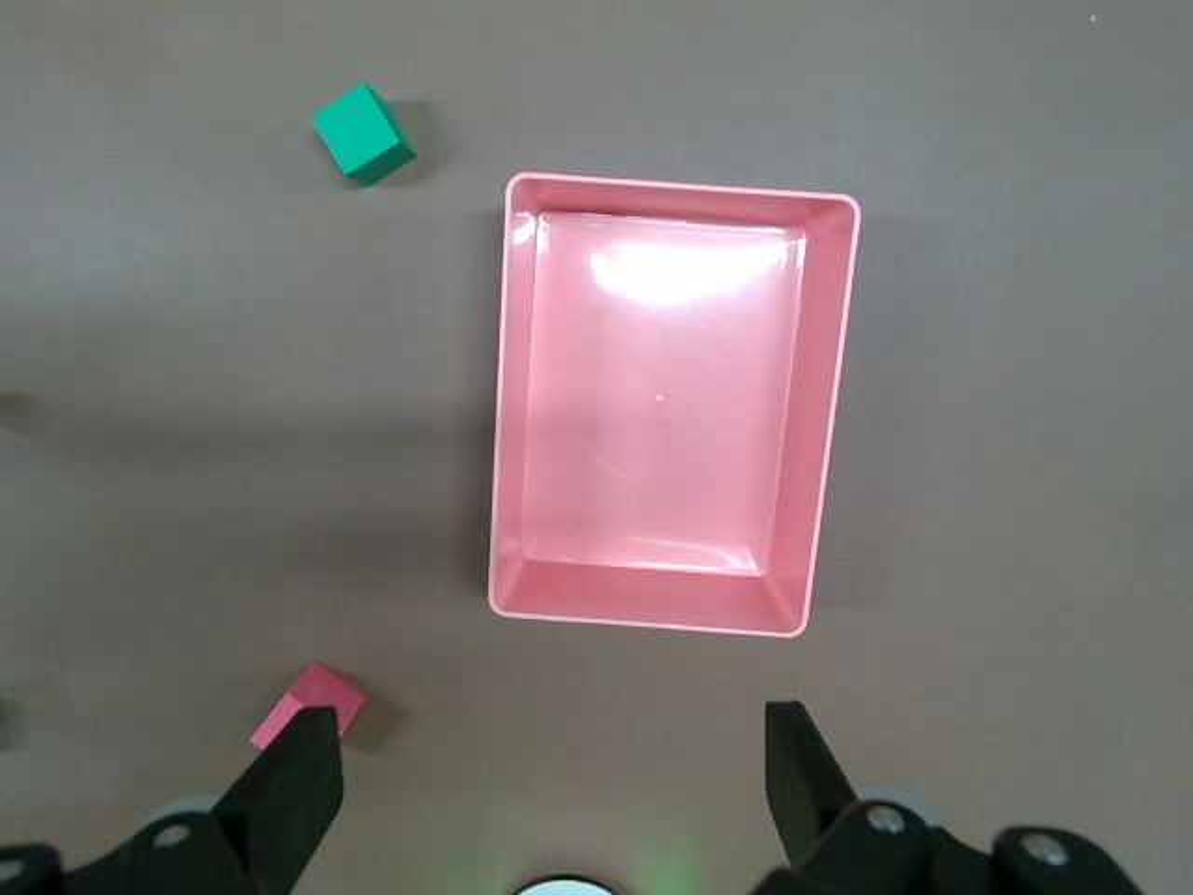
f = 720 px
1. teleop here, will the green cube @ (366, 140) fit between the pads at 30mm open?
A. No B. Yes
A. No
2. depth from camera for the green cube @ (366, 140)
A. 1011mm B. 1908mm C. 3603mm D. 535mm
D. 535mm
